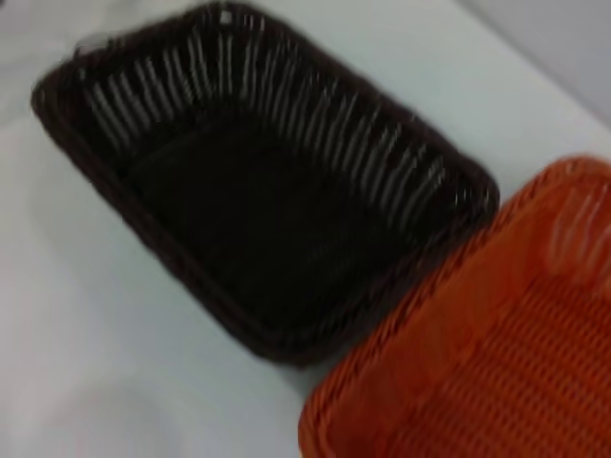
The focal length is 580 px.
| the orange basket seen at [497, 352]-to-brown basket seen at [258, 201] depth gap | 7 cm |
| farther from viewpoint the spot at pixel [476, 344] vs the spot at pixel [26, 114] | the spot at pixel [26, 114] |
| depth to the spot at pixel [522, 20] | 58 cm |
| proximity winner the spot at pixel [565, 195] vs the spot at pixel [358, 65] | the spot at pixel [565, 195] |
